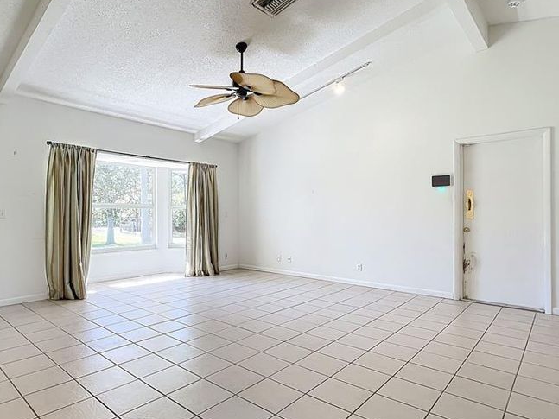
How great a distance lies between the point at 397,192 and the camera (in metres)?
5.55

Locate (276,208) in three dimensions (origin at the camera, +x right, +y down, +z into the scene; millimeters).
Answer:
(-106, -11, 7164)

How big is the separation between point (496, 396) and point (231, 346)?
1.92 meters

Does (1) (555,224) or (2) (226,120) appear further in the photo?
(2) (226,120)

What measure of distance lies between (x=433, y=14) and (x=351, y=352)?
365 cm

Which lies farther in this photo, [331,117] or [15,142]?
[331,117]

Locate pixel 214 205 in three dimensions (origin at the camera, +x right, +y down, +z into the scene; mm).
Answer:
(-1309, -80, 7043)

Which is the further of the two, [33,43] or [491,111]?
[491,111]

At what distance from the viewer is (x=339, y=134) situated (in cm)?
620

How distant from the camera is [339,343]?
332cm

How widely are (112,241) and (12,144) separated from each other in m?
2.45

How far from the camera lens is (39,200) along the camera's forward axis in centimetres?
462

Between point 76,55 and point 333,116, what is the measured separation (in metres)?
3.99

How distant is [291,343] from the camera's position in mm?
3274

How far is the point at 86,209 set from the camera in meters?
4.97

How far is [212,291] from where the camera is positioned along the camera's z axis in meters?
5.44

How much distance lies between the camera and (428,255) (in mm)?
5270

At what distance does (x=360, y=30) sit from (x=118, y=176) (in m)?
4.58

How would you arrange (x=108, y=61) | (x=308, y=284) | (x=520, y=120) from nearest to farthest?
1. (x=108, y=61)
2. (x=520, y=120)
3. (x=308, y=284)

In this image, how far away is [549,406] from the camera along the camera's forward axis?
7.68ft

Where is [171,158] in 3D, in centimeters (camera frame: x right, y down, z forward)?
(-199, -92, 644)

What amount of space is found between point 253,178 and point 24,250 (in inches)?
171

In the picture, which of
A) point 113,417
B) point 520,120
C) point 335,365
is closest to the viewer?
point 113,417
